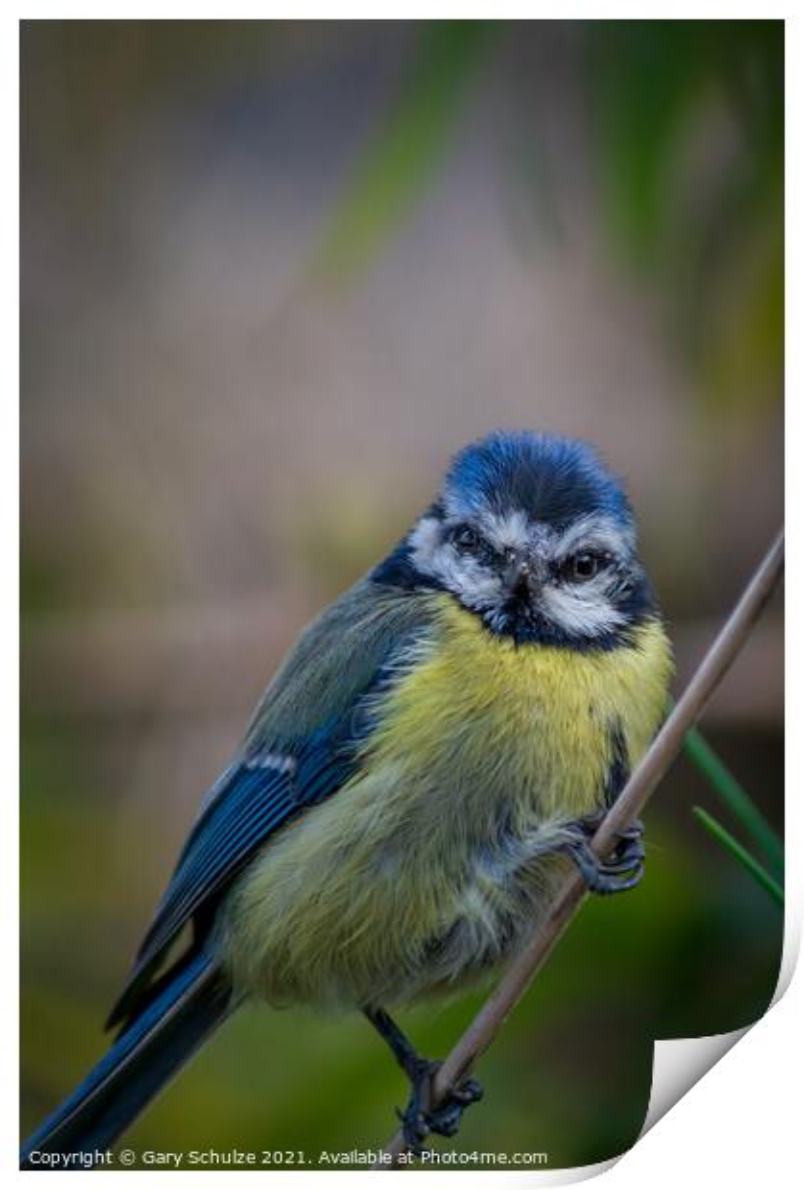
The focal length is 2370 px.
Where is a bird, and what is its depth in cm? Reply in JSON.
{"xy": [407, 782], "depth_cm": 26.7}
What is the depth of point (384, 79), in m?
0.272
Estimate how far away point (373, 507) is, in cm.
27.6
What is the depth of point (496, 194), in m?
0.266
